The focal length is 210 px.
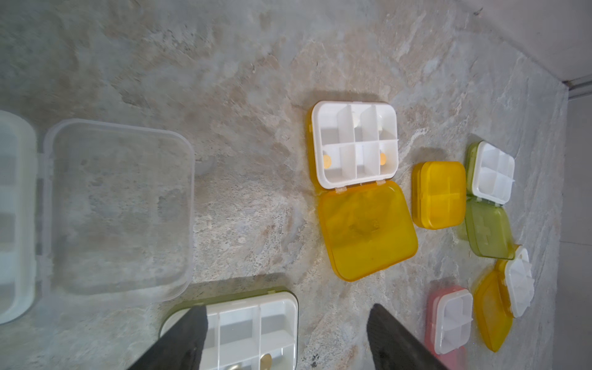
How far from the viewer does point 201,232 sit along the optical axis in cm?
14.1

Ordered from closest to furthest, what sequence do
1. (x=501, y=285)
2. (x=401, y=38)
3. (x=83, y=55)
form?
(x=83, y=55) → (x=401, y=38) → (x=501, y=285)

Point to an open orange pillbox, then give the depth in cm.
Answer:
(355, 144), 17.0 cm

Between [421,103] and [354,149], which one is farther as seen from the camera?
[421,103]

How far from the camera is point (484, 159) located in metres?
0.26

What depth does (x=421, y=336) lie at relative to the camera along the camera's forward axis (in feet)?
0.79

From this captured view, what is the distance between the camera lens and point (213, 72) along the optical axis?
0.14 m

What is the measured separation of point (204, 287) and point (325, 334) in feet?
0.38

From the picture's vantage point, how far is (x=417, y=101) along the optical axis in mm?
230

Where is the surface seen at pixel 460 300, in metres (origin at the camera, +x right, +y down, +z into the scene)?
(0.213, 0.122, 0.252)

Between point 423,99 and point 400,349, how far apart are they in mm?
251

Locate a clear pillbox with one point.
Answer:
[118, 205]

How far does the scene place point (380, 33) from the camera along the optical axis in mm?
205

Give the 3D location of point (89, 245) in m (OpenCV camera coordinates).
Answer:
(-0.112, 0.027, 0.116)

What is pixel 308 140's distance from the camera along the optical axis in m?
0.17

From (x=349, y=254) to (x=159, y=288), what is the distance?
13.8 centimetres

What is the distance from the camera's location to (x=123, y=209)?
0.12 metres

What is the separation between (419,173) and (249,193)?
0.602 feet

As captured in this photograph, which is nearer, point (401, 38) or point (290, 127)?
point (290, 127)
